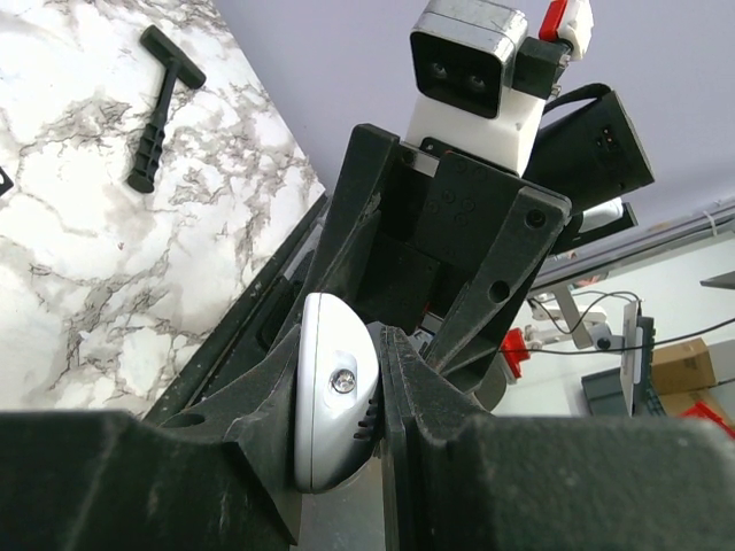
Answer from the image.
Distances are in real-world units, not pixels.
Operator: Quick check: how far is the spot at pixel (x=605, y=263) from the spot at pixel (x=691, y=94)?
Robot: around 26.4 cm
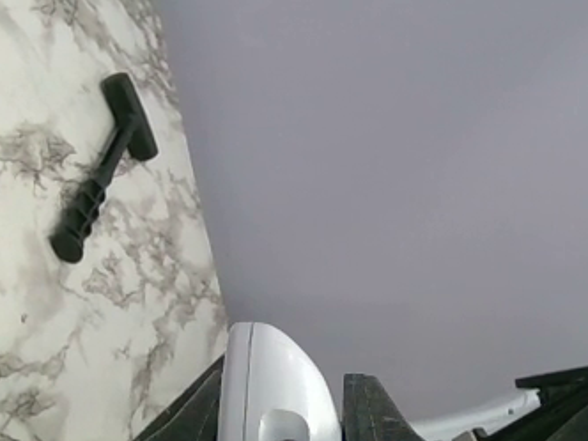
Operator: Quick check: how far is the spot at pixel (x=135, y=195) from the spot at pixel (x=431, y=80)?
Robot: around 36.7 cm
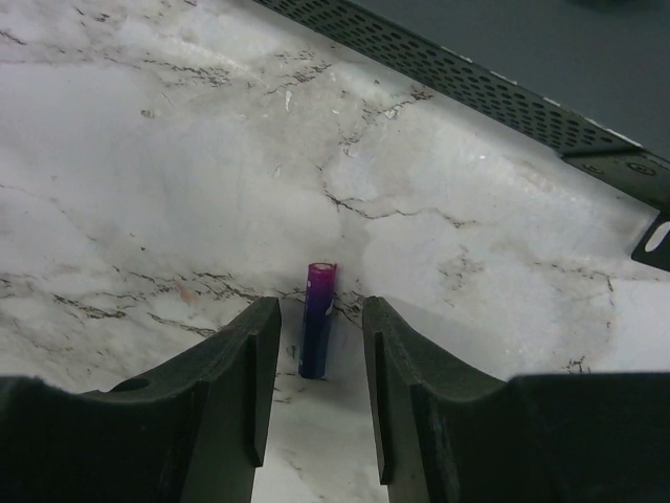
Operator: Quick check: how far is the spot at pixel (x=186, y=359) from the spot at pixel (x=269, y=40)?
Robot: around 10.9 cm
